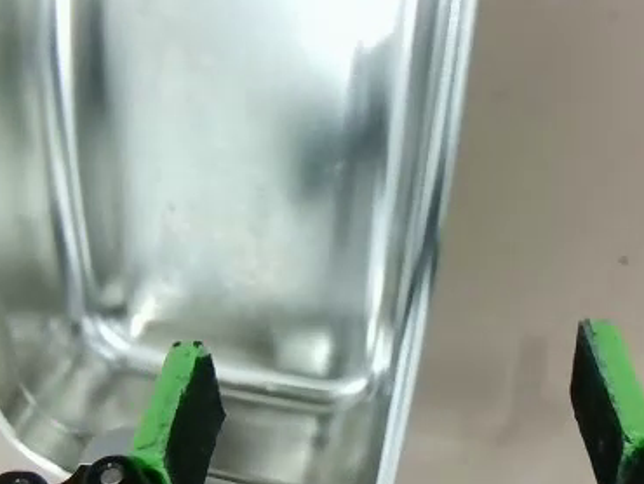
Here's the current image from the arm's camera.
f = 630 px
Measured from the camera, pixel x=630, y=119 is 150 millimetres away.
The distance from the camera to pixel x=213, y=289 comes out to 205 millimetres.
The depth of pixel x=439, y=147 is 119 millimetres.
As for pixel x=296, y=392 and pixel x=599, y=0, the farther away is pixel x=296, y=392.
Pixel x=296, y=392 lies at a distance from pixel x=630, y=119 of about 140 millimetres.
Looking through the camera, pixel x=549, y=87 is about 151 millimetres away.
